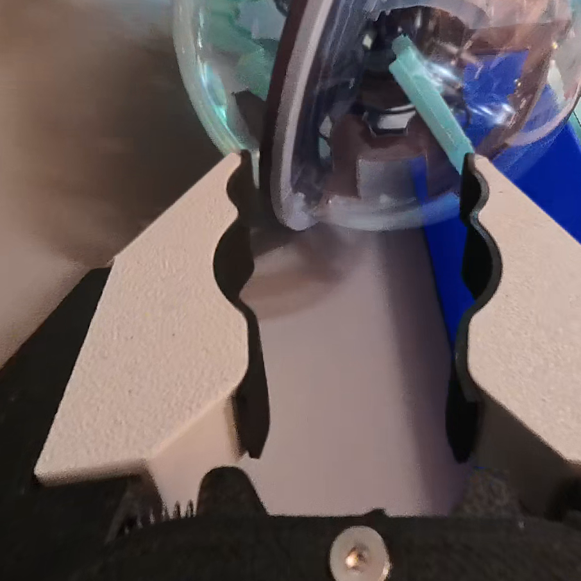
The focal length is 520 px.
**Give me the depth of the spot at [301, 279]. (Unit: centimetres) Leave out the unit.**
22.2

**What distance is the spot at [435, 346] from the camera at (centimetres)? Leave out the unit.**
25.4

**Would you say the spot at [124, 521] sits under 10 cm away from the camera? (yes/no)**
Yes

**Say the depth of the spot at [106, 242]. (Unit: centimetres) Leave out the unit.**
18.0

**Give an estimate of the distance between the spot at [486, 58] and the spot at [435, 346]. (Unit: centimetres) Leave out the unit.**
15.6

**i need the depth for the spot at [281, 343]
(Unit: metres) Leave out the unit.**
0.204

